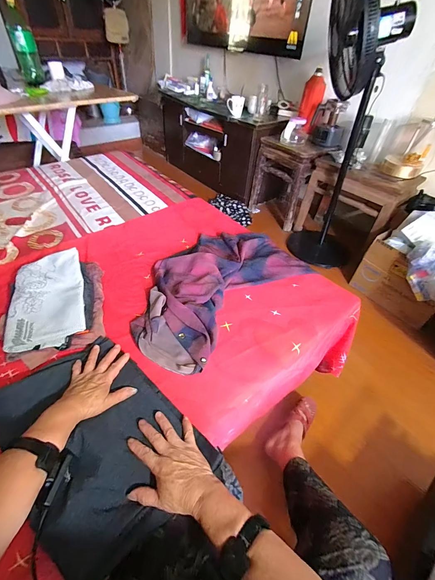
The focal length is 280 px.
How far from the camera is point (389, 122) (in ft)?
5.566

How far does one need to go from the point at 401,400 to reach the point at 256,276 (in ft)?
2.906

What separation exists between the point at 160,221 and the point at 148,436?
0.798 m

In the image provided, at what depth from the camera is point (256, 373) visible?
61.9 cm

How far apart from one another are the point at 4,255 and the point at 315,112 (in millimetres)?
2019

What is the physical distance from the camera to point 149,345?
2.097 ft

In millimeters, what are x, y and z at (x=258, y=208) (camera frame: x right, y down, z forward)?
(336, -676, 2307)

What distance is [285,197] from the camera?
2.038m

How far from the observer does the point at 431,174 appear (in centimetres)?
163.5

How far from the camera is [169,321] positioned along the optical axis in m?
0.694

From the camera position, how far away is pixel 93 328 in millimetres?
648

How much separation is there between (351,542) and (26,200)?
145.3 cm

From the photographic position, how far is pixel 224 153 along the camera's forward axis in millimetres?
2341

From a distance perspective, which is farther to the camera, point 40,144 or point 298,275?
point 40,144

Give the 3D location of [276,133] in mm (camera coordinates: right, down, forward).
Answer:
(413, -1093, 1956)

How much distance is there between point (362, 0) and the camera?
3.597 ft

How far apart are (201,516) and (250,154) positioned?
223.8cm

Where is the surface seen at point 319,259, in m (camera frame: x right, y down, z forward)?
(0.686, -0.204, 1.895)

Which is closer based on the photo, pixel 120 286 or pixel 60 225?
pixel 120 286

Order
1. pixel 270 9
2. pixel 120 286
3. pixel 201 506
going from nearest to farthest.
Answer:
pixel 201 506
pixel 120 286
pixel 270 9

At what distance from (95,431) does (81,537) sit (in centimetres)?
14.4

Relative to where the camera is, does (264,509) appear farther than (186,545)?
Yes

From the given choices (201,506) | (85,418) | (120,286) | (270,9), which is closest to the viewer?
(201,506)
